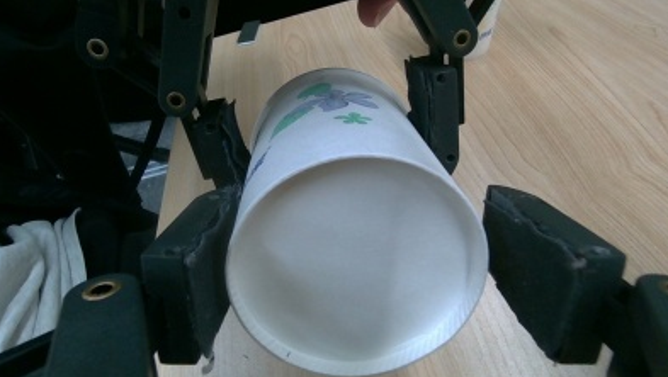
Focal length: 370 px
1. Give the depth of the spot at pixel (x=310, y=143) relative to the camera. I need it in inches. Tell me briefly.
The camera sees the spot at pixel (x=310, y=143) at a depth of 3in.
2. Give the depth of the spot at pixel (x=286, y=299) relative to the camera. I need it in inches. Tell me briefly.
The camera sees the spot at pixel (x=286, y=299) at a depth of 3in.
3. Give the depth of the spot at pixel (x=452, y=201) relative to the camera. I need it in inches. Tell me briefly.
The camera sees the spot at pixel (x=452, y=201) at a depth of 3in.
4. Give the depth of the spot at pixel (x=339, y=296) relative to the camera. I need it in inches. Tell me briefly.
The camera sees the spot at pixel (x=339, y=296) at a depth of 3in.
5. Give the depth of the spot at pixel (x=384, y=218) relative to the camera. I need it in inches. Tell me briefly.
The camera sees the spot at pixel (x=384, y=218) at a depth of 3in.
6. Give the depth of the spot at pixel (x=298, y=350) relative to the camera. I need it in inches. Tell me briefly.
The camera sees the spot at pixel (x=298, y=350) at a depth of 3in.
